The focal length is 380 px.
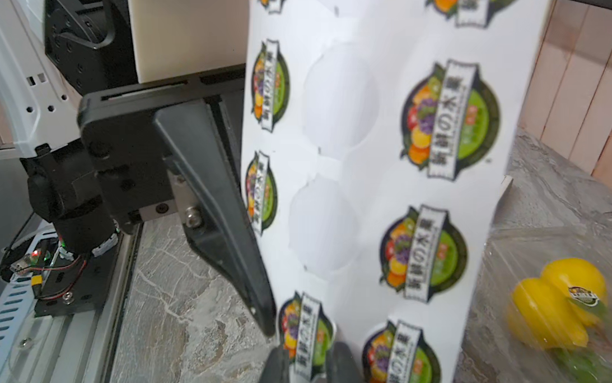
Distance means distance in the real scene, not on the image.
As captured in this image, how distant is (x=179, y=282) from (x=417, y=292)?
424 millimetres

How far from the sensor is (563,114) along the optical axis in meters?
0.684

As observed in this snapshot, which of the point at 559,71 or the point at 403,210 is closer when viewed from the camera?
the point at 403,210

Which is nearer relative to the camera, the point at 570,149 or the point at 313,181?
the point at 313,181

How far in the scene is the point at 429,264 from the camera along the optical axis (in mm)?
82

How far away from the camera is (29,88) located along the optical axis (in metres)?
0.371

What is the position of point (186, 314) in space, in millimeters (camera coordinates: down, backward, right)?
(123, -428, -131)

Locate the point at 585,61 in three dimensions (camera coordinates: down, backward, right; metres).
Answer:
(-0.210, -0.625, 0.486)

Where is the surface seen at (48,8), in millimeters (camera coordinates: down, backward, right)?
(-114, -243, -172)

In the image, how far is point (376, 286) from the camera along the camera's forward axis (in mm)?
89

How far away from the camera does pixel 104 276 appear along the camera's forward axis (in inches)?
18.02

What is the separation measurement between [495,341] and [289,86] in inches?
15.63

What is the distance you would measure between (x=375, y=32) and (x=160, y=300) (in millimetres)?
436

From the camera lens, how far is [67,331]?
41.6 centimetres

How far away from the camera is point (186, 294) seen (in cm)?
44.9

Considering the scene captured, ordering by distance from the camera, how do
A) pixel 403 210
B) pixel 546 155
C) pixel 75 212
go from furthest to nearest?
pixel 546 155, pixel 75 212, pixel 403 210

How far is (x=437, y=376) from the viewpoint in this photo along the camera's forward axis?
3.47 inches

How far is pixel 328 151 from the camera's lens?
0.284 feet

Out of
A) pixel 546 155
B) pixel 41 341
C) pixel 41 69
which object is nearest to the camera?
pixel 41 69

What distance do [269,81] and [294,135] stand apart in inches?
0.63

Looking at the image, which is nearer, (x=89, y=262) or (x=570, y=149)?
(x=89, y=262)

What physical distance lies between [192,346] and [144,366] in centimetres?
4.5

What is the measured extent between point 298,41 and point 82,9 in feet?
0.712
